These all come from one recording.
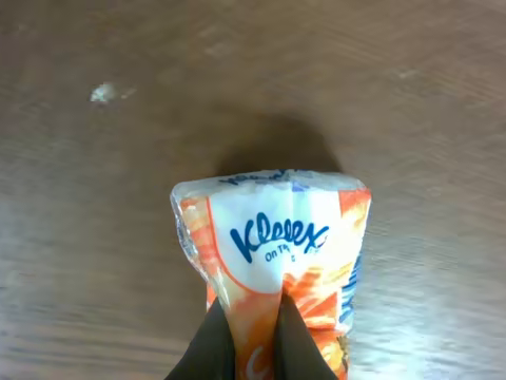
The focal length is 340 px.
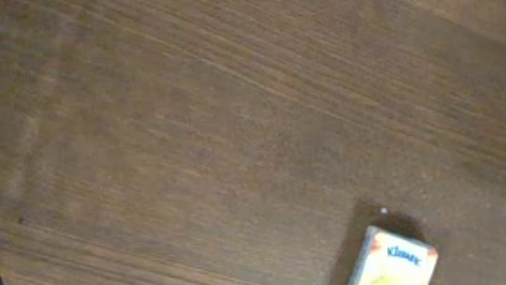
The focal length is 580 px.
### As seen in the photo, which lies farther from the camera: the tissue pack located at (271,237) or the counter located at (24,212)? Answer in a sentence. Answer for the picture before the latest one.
The more distant is the counter.

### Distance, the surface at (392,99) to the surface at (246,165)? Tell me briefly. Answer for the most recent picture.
Just about 12.4 cm.

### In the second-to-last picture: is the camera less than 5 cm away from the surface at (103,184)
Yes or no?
No

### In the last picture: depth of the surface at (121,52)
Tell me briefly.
42.2 cm, roughly.

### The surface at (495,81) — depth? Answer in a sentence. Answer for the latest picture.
I'd say 45.9 cm.

